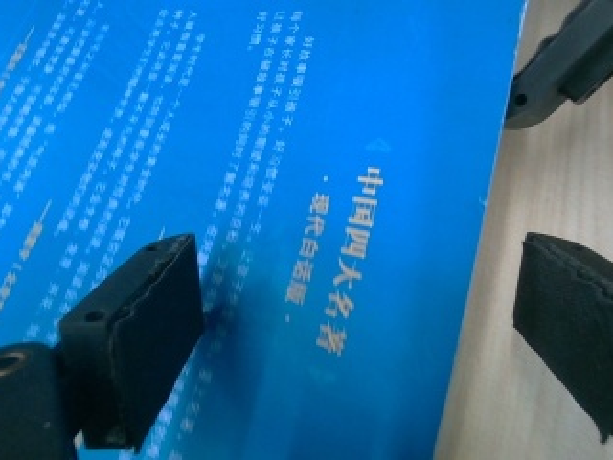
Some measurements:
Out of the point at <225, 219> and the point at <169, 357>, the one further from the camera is the point at <225, 219>.
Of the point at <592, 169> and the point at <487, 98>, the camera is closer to the point at <487, 98>.
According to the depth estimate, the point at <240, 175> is 103 millimeters from the camera.
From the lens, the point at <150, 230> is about 105 millimeters away.
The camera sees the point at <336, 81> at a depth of 102 millimeters.
